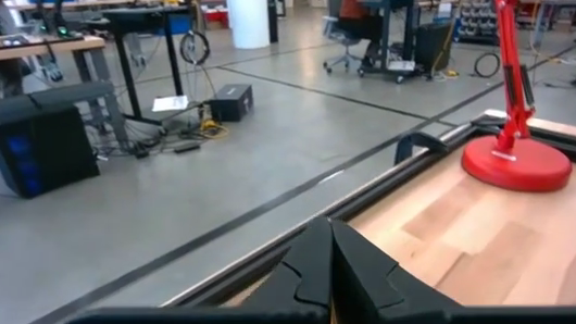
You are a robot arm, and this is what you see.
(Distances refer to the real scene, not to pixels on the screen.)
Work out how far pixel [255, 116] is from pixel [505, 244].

The direct distance between pixel [255, 116] and pixel [505, 244] works out to 119.7 in.

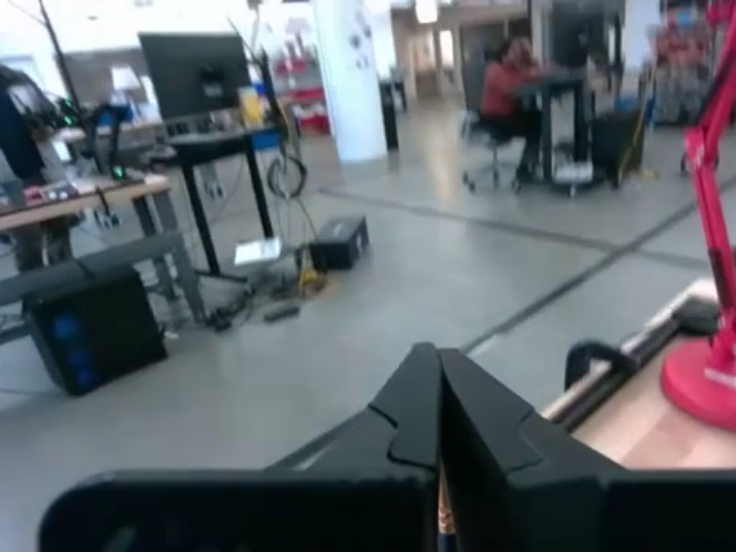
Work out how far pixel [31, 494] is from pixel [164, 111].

The direct distance between pixel [31, 494] and pixel [164, 111] works out to 71.2 in.

